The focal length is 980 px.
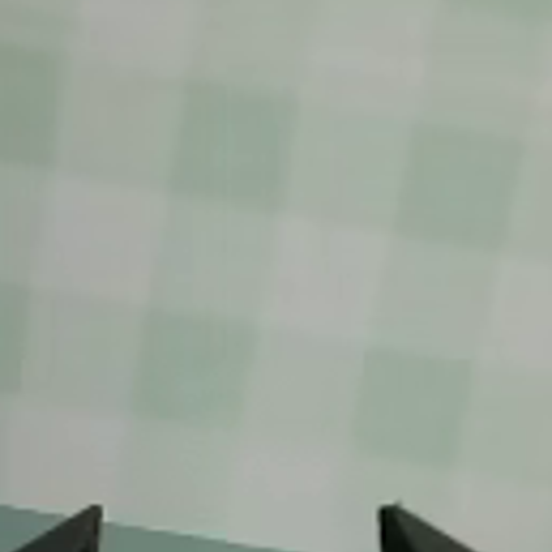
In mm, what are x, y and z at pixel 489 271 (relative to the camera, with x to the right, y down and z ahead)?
(75, -1, 349)

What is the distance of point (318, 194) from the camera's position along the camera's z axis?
0.34 m

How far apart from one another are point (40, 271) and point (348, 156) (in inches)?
4.44

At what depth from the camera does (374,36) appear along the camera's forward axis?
341 mm

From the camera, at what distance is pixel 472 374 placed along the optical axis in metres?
0.35

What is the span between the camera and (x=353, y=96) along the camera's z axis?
0.34 m

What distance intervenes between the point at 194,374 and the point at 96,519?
0.16 m

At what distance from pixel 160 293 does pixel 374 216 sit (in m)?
0.08

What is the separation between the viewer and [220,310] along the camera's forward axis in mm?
341

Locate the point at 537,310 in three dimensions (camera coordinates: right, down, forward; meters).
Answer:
(0.092, 0.012, 0.351)

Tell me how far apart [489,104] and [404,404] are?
0.354 feet

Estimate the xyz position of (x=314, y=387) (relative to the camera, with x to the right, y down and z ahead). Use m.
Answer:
(0.014, 0.039, 0.345)

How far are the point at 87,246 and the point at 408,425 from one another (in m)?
0.13

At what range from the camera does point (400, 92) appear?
1.124ft

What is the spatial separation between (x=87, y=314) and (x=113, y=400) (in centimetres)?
3.1

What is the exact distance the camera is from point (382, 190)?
0.34 meters

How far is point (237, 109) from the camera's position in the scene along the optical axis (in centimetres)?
33.7

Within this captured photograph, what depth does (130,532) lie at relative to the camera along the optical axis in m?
0.34
